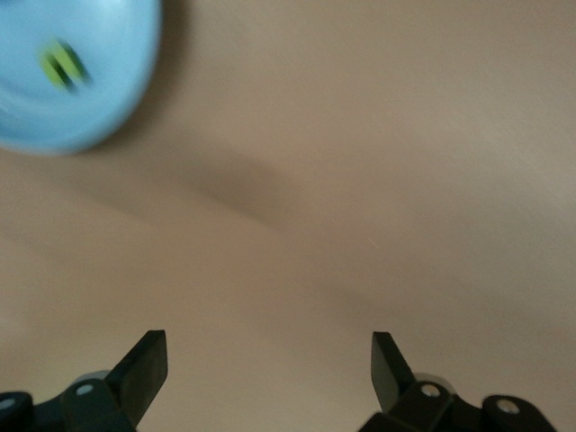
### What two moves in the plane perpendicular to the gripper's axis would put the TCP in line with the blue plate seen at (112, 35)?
10.8 centimetres left, 17.8 centimetres up

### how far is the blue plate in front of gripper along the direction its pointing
8.0 centimetres

